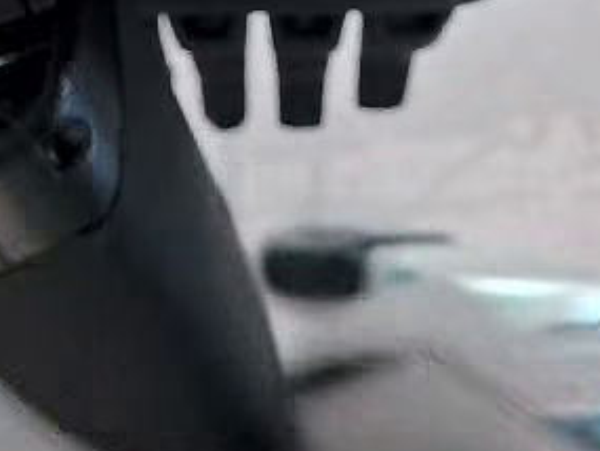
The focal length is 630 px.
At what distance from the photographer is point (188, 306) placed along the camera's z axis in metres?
0.090

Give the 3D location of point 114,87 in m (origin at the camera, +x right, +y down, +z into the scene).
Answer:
(-0.022, -0.016, 0.071)

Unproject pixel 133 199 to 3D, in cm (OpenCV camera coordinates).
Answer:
(-2.0, -0.3, 7.6)

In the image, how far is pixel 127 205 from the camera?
2.94 inches

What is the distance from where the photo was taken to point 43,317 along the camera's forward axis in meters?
0.076

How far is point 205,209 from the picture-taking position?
95 mm

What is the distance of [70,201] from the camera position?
6.8 cm

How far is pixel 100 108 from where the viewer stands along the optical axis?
69 millimetres

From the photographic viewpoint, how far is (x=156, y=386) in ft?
0.300

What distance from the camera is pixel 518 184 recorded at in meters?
0.590

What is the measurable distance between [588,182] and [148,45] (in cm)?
58.6

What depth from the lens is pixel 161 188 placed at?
8.1 centimetres

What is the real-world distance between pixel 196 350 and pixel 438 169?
1.692ft

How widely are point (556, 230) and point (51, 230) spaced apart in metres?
0.574

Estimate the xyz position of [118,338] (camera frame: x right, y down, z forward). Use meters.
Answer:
(-0.024, 0.015, 0.083)

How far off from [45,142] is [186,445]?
0.193 ft
